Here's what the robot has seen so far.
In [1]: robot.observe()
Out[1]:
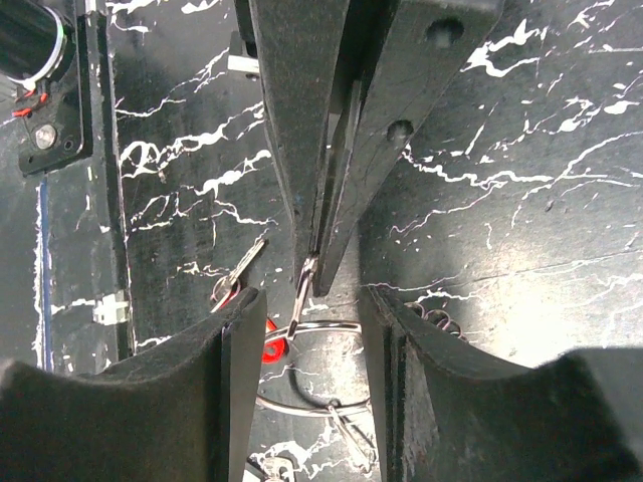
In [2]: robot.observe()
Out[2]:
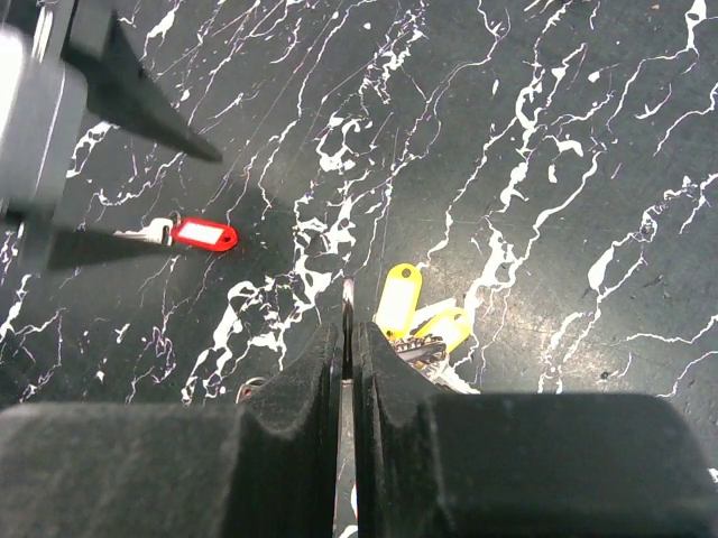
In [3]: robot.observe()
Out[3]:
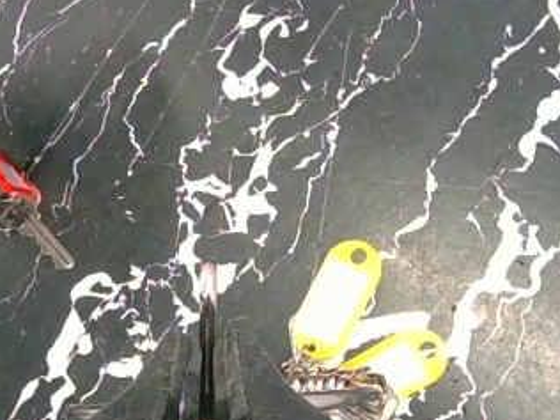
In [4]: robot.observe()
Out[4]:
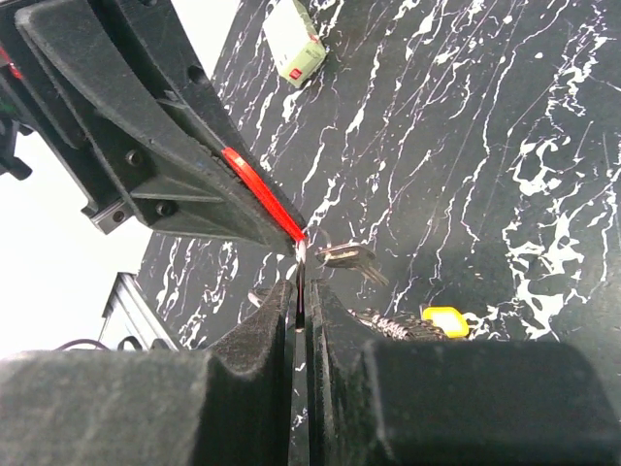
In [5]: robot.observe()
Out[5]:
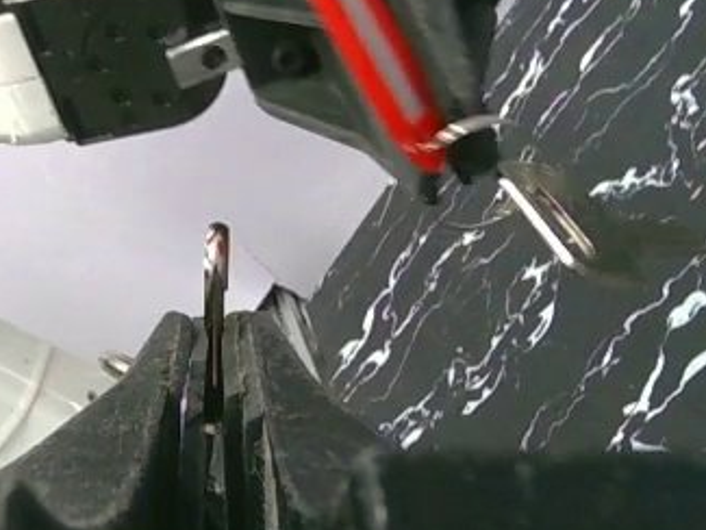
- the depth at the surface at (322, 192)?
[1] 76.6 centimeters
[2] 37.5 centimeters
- [1] 76.6 centimeters
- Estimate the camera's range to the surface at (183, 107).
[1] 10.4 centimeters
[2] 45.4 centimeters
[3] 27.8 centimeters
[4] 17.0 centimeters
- [3] 27.8 centimeters
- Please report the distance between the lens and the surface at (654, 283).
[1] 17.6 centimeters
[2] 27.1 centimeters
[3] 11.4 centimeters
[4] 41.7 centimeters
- [4] 41.7 centimeters
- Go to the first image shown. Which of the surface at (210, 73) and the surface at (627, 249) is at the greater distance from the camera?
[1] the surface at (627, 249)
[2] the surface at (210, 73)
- [2] the surface at (210, 73)
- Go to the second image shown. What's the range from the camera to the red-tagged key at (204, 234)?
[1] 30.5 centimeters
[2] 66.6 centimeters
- [1] 30.5 centimeters
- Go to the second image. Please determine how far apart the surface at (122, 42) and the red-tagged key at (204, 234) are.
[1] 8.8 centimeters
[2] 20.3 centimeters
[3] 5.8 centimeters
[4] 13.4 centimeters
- [4] 13.4 centimeters
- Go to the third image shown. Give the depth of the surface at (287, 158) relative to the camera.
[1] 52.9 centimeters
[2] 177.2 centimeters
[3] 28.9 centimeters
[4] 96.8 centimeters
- [3] 28.9 centimeters
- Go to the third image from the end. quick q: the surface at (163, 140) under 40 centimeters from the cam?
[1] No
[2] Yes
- [2] Yes
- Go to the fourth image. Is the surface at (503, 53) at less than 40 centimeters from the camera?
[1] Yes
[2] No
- [1] Yes
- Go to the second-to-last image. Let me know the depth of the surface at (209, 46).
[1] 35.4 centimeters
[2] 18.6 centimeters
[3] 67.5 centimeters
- [3] 67.5 centimeters
